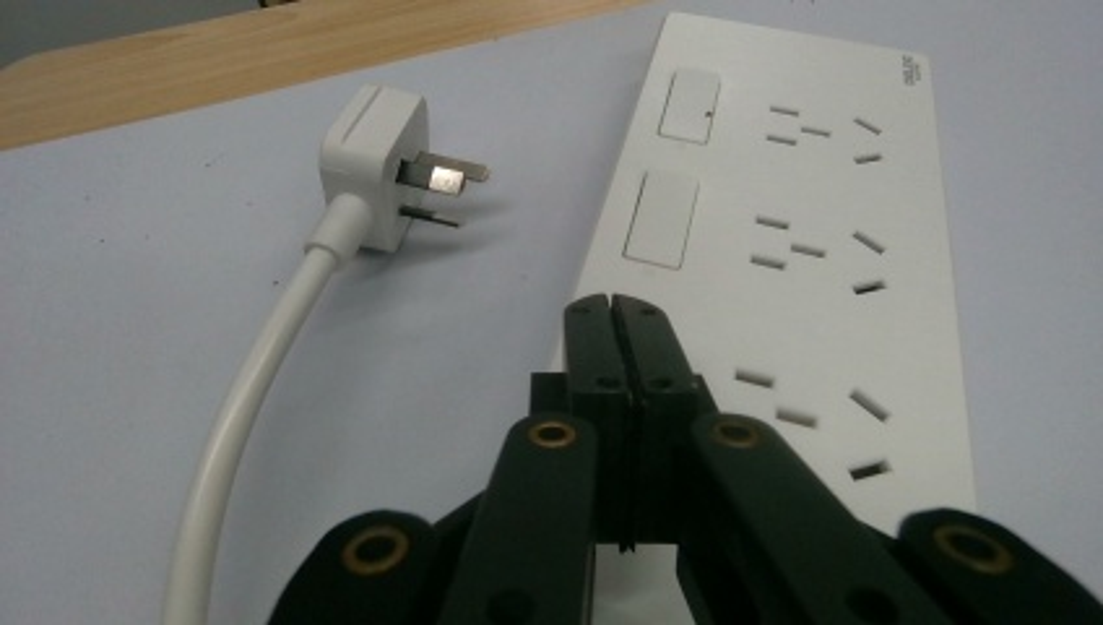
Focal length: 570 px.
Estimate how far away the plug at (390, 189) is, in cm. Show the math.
Actual size ≈ 3.7 cm
Edges: (322, 146), (448, 225)
Apparent size = sqrt((448 - 322)^2 + (225 - 146)^2) = 149 px
Distance from the camera = focal length * actual size / apparent size = 570 * 3.7 / 149 = 14.2 cm
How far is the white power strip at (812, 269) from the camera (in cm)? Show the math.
Actual size ≈ 9.0 cm
Edges: (581, 294), (948, 256)
Apparent size = sqrt((948 - 581)^2 + (294 - 256)^2) = 369 px
Distance from the camera = focal length * actual size / apparent size = 570 * 9.0 / 369 = 13.9 cm
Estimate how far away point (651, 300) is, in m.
0.128
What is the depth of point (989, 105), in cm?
20.2
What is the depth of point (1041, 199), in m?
0.178
